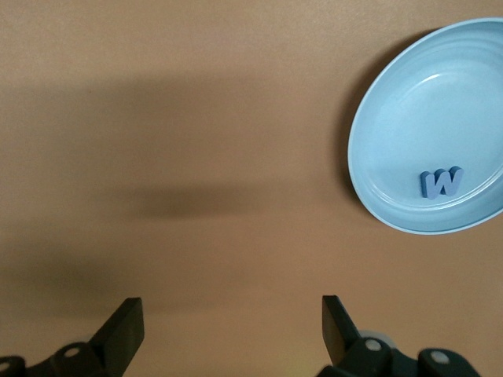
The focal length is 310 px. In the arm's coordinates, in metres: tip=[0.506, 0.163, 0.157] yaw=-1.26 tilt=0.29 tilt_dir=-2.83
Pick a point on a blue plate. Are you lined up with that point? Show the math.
Blue plate: pixel (425, 153)
Where the gripper would land: (240, 186)
Error right in the image ≈ 0.183 m
Error up in the image ≈ 0.033 m
Image right, in the arm's axes = (cos(yaw), sin(yaw)) = (cos(-1.26), sin(-1.26)) = (0.306, -0.952)
Image up, in the arm's axes = (-sin(yaw), cos(yaw)) = (0.952, 0.306)
Move = error right × image right + error up × image up = 0.183 × (0.306, -0.952) + 0.033 × (0.952, 0.306) = (0.087, -0.164) m
New position = tip + move = (0.506, 0.163) + (0.087, -0.164) = (0.593, -0.001) m
Distance to move = √(0.087² + (-0.164)²) = 0.186 m
Lined up (within 0.02 m)? 0.186 ≥ 0.02, so no
